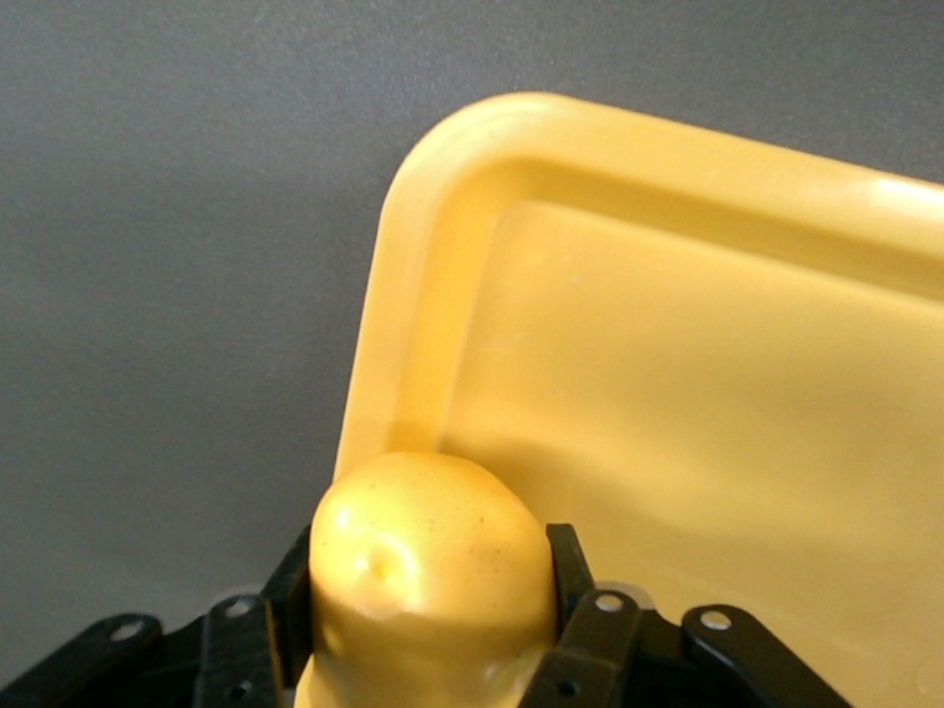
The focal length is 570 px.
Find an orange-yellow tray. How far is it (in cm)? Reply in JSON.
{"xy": [708, 370], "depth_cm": 16.3}
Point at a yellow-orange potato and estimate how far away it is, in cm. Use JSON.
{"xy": [421, 539], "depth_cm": 12.6}
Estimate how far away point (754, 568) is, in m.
0.176
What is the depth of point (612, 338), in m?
0.166
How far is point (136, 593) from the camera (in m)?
0.235
